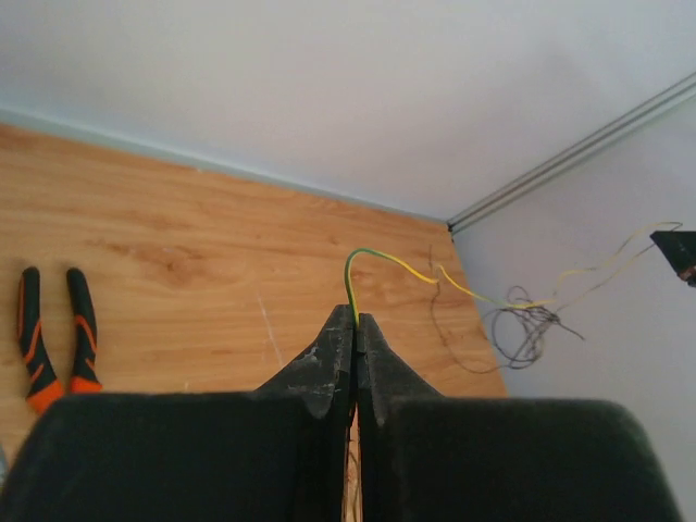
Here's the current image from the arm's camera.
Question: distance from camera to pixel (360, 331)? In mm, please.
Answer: 118 mm.

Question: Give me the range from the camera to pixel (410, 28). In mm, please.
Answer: 501 mm.

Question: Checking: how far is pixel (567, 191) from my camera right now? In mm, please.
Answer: 912 mm.

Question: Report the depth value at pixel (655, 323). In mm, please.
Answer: 785 mm.

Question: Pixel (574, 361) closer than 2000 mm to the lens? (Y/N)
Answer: Y.

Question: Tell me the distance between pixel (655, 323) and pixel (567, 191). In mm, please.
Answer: 313 mm.

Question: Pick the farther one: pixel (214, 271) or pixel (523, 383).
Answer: Pixel (523, 383).

